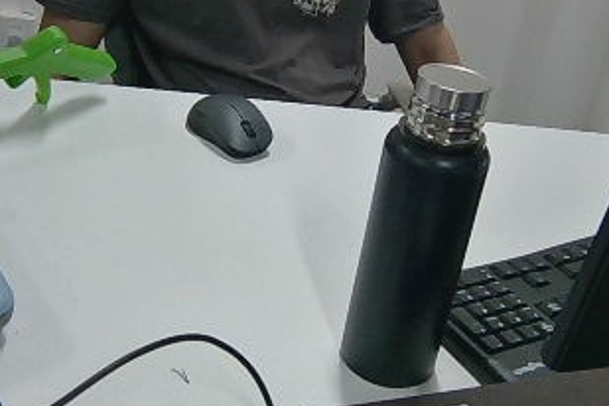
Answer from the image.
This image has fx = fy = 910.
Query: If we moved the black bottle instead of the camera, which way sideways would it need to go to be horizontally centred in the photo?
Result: Left
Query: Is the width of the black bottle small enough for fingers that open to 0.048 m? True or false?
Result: False
